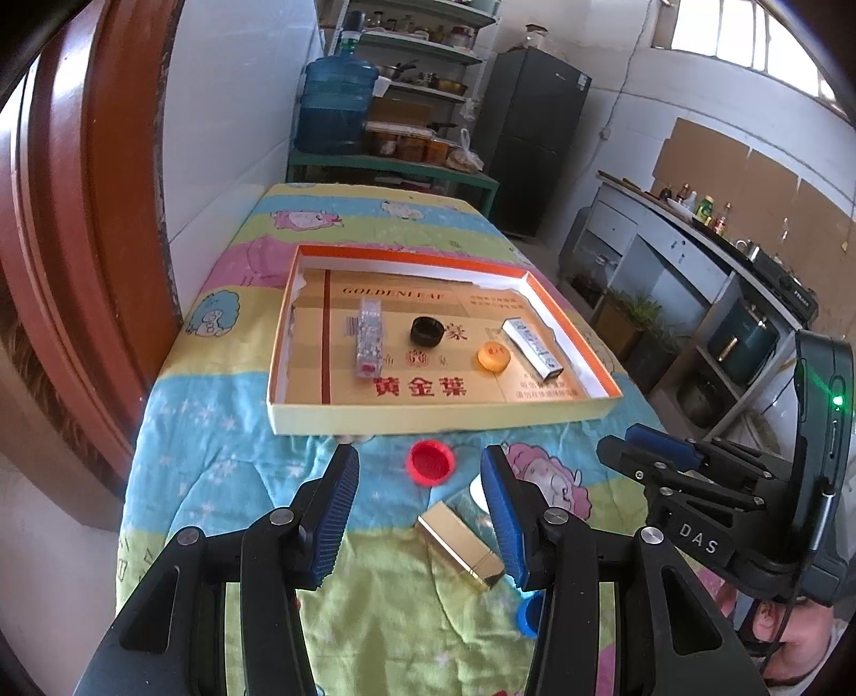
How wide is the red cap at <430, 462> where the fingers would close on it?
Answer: ~3.2 centimetres.
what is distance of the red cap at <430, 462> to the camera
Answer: ~21.5 centimetres.
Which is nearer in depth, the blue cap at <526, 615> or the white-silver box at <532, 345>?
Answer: The blue cap.
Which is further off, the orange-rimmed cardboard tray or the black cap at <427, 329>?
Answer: The black cap.
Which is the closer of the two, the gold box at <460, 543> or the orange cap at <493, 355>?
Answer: The gold box.
